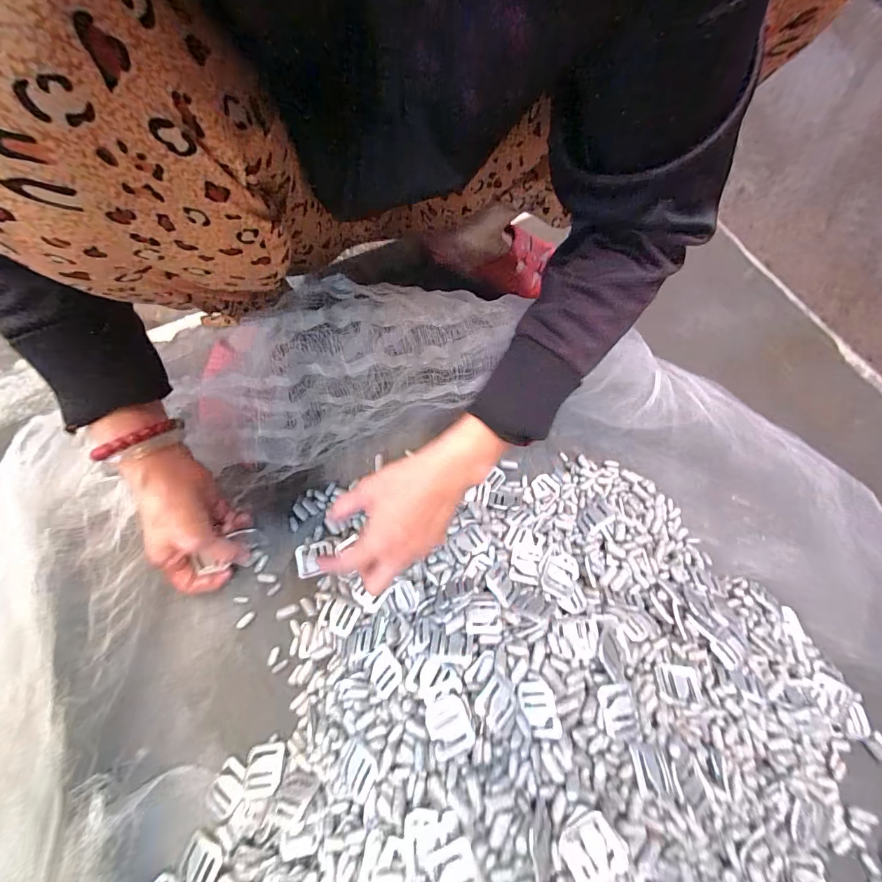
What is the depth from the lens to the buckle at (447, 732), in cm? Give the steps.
Edge pixels: (440, 698), (458, 755)
True size parallel to the image plane: about 4.5 cm
Size in pixels = sqrt((458 - 440)^2 + (755 - 698)^2) = 60 px
Focal length: about 410 px
Distance from the camera = focal length * true size / size in pixels = 410 * 4.5 / 60 = 30.8 cm
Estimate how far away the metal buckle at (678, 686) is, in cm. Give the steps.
Edge pixels: (656, 683), (700, 683)
True size parallel to the image plane: about 3.6 cm
Size in pixels = 700 - 656 = 44 px
Distance from the camera = focal length * true size / size in pixels = 410 * 3.6 / 44 = 33.5 cm
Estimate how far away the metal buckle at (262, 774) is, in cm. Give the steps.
Edge pixels: (269, 742), (261, 799)
True size parallel to the image plane: about 4.8 cm
Size in pixels = sqrt((269 - 261)^2 + (799 - 742)^2) = 58 px
Distance from the camera = focal length * true size / size in pixels = 410 * 4.8 / 58 = 33.9 cm
